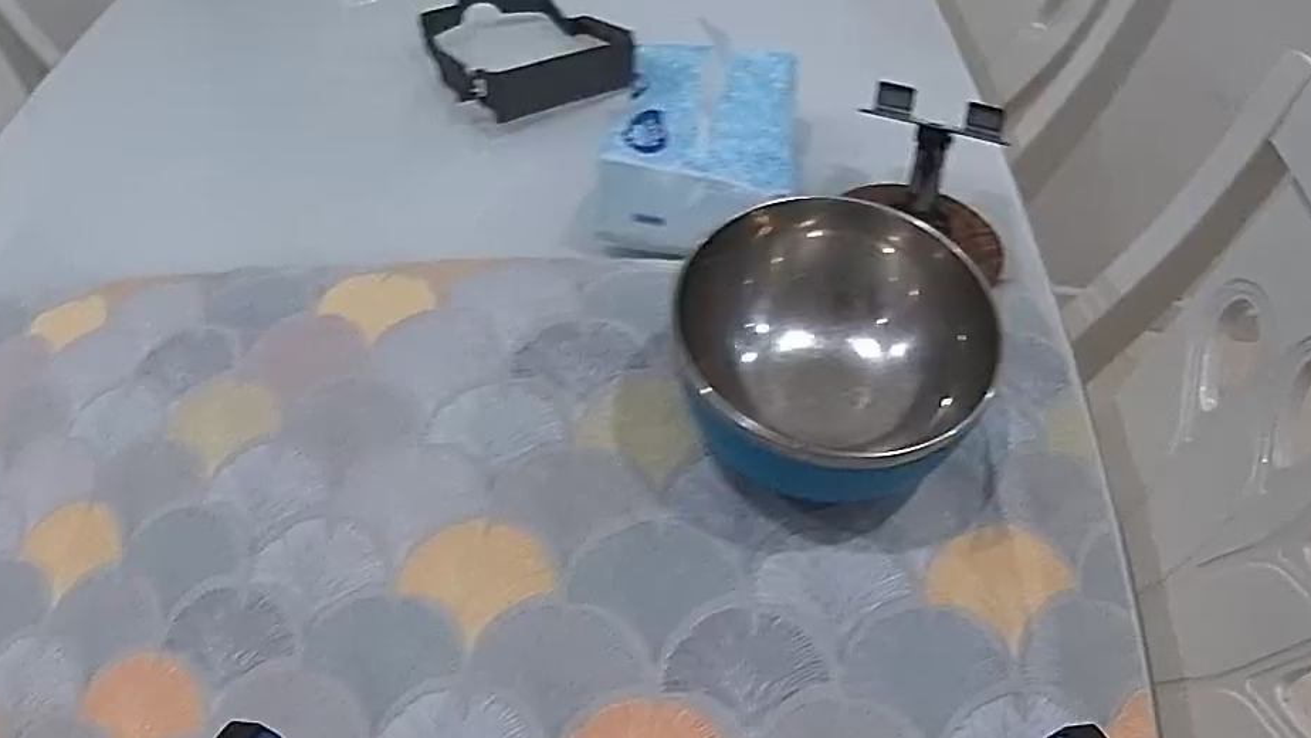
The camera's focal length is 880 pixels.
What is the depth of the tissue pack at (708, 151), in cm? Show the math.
Physical size ≈ 9.2 cm
Edge pixels: (600, 147), (799, 155)
Apparent size = √((799 - 600)² + (155 - 147)²) = 199 px
Distance = focal length · physical size / apparent size = 880 · 9.2 / 199 = 40.7 cm
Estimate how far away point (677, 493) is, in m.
0.328
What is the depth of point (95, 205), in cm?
47.4
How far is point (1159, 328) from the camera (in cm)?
41.3
